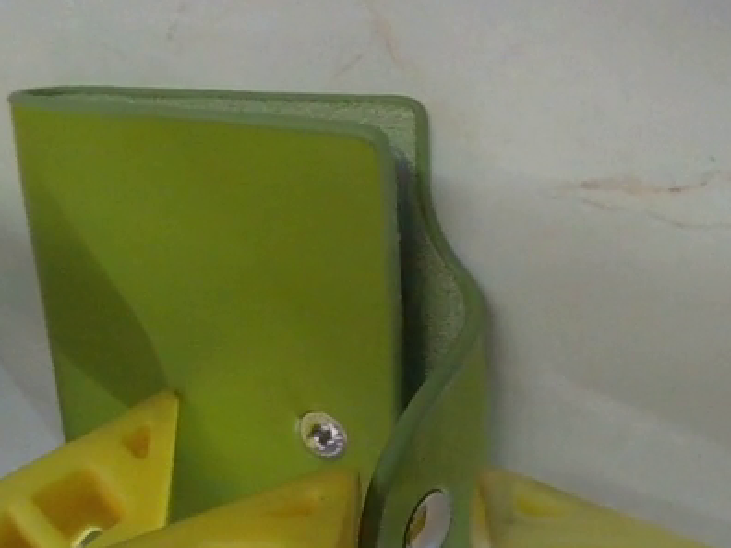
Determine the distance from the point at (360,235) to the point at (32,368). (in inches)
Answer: 4.3 in
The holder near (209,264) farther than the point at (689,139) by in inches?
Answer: 0.9 in
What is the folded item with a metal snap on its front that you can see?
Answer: It looks like a small green wallet or card holder with a snap closure.
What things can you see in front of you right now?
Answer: I can see a green wallet with a snap, my yellow gripper fingers, and a pale, marble-like surface with faint brownish veins.
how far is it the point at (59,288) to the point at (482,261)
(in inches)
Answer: 3.1 in
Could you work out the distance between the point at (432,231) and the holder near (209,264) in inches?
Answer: 1.4 in
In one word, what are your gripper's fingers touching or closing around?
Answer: Wallet
